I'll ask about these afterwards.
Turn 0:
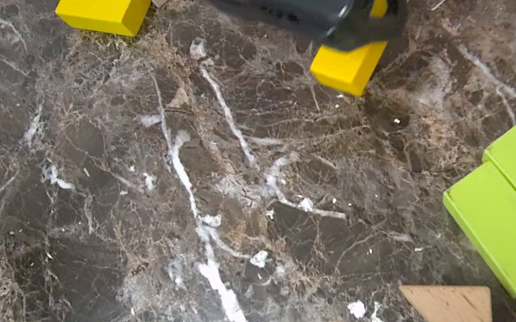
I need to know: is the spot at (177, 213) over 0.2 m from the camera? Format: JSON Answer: {"value": true}
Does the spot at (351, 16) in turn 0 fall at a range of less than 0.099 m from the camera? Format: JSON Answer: {"value": false}
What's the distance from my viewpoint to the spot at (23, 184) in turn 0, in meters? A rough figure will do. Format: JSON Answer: {"value_m": 0.34}
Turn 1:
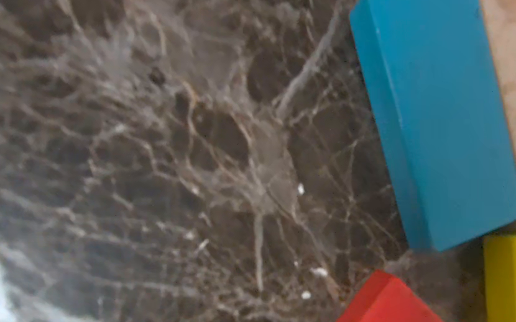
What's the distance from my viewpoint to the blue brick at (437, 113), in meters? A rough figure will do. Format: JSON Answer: {"value_m": 0.10}
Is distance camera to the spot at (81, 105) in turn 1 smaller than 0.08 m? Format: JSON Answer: {"value": false}
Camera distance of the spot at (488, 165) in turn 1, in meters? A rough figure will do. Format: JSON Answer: {"value_m": 0.10}
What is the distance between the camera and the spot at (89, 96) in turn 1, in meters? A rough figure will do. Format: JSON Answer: {"value_m": 0.10}
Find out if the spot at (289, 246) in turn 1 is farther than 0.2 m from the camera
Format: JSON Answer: {"value": false}
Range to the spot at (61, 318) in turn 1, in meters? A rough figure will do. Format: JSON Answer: {"value_m": 0.10}
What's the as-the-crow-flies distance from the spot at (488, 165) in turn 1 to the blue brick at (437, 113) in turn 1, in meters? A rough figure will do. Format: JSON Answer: {"value_m": 0.02}
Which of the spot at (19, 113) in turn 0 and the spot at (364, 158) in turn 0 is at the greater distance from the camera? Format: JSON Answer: {"value": "spot at (19, 113) in turn 0"}
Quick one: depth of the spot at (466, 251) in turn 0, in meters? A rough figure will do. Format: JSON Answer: {"value_m": 0.19}
